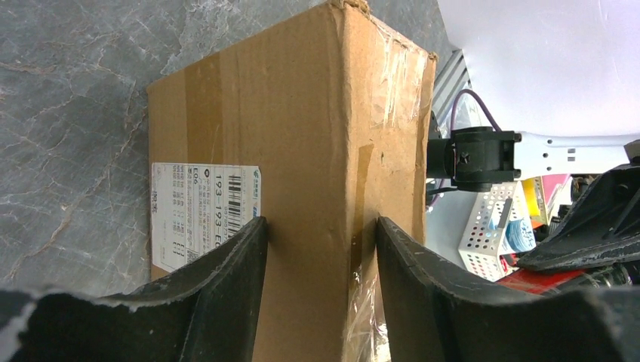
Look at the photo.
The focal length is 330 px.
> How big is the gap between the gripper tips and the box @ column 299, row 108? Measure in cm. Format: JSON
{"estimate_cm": 5.4}
